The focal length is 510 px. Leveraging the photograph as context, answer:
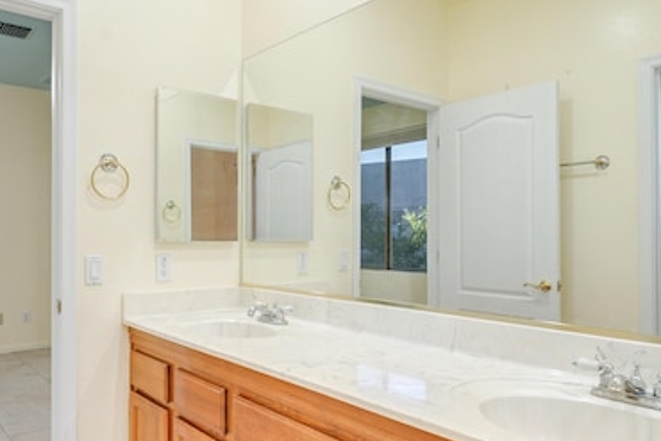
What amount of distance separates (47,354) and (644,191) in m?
5.17

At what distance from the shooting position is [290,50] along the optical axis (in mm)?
2288

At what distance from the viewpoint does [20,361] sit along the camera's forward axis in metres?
4.54

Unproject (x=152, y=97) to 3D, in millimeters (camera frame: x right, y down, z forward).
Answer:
(-773, -530, 2166)

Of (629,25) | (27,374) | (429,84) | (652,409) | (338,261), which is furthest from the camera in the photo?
(27,374)

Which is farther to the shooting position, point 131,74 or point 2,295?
point 2,295

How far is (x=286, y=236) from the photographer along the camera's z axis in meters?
2.33

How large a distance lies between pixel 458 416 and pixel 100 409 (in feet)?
5.16

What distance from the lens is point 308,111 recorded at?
2265 millimetres

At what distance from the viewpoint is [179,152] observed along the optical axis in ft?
7.40

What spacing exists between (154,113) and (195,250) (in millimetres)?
634

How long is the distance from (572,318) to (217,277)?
152 centimetres

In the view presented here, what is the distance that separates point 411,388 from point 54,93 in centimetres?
174

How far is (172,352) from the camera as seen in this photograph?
176cm

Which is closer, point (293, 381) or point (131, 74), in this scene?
point (293, 381)

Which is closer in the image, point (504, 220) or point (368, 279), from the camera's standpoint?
point (504, 220)

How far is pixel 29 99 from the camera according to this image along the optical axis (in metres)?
5.09

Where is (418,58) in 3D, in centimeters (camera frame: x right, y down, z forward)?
(29, -55, 179)

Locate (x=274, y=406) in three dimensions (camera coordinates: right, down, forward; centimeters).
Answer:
(-16, 50, 137)

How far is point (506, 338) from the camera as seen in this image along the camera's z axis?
1500 millimetres

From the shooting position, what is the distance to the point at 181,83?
2.29m

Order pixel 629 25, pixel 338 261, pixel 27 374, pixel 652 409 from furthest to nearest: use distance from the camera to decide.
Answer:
1. pixel 27 374
2. pixel 338 261
3. pixel 629 25
4. pixel 652 409

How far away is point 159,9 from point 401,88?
116 cm
